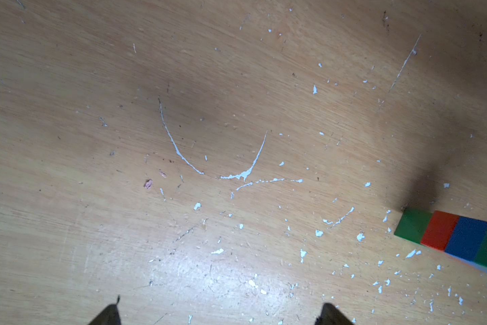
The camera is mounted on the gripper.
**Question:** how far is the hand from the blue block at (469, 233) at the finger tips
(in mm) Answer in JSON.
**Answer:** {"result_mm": 224}

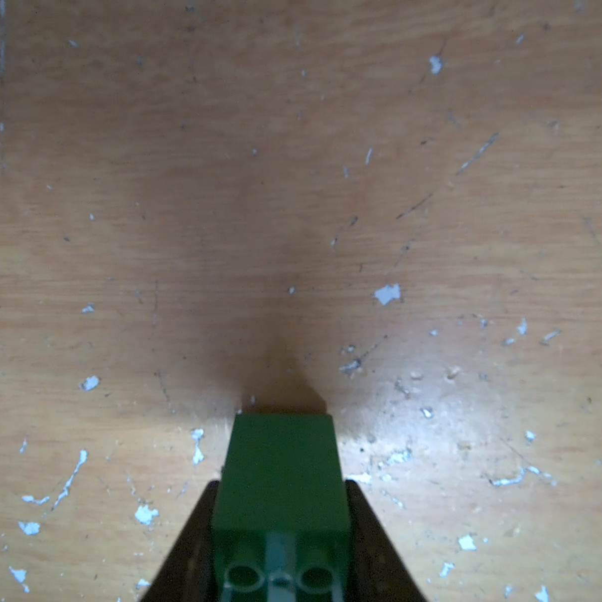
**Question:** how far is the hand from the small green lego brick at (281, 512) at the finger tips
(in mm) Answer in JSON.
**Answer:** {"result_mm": 21}

